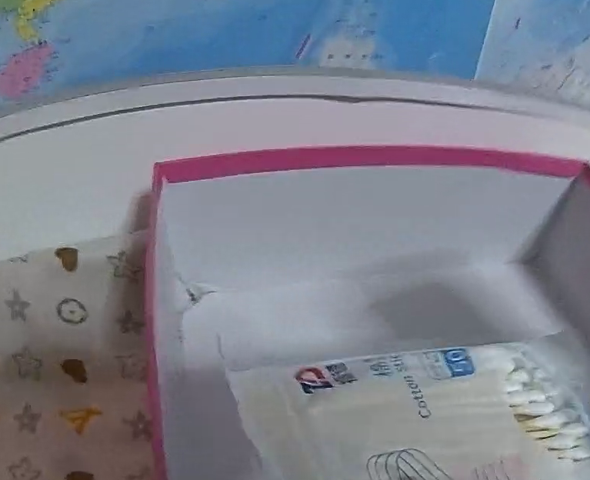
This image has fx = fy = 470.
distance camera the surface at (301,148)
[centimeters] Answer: ~26.5 centimetres
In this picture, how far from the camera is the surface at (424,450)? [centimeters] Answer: ~11.9 centimetres
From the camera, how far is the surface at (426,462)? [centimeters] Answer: ~11.6 centimetres
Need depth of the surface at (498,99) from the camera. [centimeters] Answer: ~30.6 centimetres
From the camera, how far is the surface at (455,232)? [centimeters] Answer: ~32.6 centimetres
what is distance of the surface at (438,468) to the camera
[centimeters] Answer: ~11.5 centimetres
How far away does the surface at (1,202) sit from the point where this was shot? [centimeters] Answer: ~26.9 centimetres
